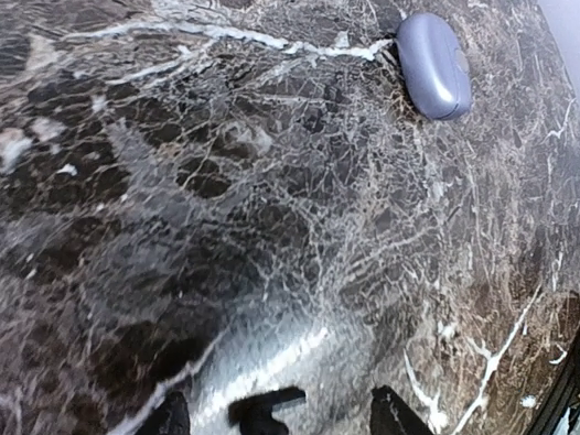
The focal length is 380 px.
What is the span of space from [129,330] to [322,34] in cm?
15.4

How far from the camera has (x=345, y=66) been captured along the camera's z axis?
17.4cm

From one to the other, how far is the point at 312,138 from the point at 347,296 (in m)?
0.07

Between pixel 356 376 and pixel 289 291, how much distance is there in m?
0.06

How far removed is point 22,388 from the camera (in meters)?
0.09

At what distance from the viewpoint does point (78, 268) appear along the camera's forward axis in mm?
107

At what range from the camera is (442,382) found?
0.19 meters

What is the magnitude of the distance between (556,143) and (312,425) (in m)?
0.37

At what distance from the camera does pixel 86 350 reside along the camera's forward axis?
0.10 meters

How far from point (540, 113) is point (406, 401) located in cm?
30.7

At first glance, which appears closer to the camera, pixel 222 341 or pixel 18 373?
pixel 18 373

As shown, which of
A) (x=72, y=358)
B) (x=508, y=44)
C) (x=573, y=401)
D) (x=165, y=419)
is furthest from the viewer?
(x=573, y=401)

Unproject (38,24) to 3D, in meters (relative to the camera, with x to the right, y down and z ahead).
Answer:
(-0.090, -0.069, 0.102)

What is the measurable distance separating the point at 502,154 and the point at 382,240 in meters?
0.15

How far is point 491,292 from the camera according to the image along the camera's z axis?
0.739 ft

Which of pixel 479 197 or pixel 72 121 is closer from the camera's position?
pixel 72 121

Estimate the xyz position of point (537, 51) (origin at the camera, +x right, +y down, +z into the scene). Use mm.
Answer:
(289, -189, 344)

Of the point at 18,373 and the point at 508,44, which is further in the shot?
the point at 508,44

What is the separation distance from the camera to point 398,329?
0.18 meters

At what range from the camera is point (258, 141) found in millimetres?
145

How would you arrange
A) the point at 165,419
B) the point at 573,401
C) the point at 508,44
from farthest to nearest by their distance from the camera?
the point at 573,401 → the point at 508,44 → the point at 165,419

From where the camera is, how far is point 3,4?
0.09 metres

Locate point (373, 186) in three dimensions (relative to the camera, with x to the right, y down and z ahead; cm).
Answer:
(3.9, -1.4, 17.4)
